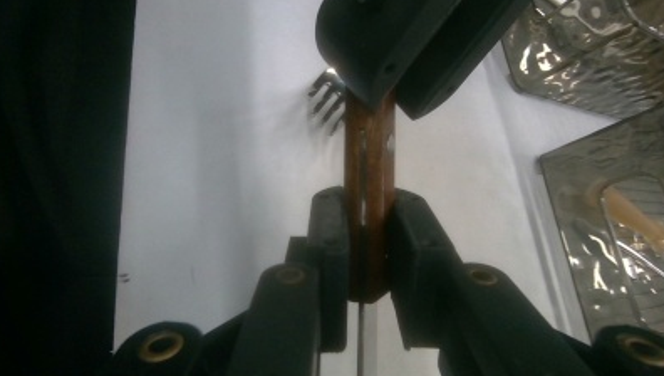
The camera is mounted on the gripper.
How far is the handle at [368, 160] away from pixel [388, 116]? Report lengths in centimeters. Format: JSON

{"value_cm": 1.2}

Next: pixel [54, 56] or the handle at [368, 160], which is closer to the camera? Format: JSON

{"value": "handle at [368, 160]"}

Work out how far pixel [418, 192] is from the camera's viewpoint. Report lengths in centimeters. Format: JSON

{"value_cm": 18.7}

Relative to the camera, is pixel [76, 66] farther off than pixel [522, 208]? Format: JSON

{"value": false}

